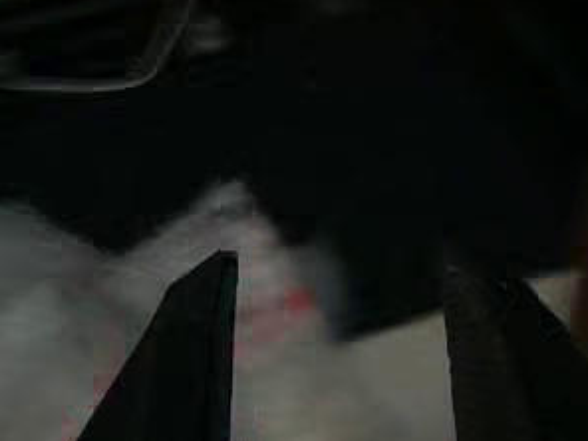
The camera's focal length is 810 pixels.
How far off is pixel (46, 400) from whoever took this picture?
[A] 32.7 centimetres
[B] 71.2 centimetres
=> B
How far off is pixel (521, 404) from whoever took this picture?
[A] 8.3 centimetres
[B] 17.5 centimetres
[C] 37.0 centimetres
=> A
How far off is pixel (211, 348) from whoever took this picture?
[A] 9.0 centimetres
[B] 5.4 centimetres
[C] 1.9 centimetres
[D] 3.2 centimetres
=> A
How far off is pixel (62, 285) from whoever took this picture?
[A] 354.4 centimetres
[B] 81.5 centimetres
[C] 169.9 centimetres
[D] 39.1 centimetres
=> B
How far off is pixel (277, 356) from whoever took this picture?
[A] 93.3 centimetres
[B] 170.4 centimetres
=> A
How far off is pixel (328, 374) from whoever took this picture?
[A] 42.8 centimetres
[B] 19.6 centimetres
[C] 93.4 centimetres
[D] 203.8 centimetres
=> C
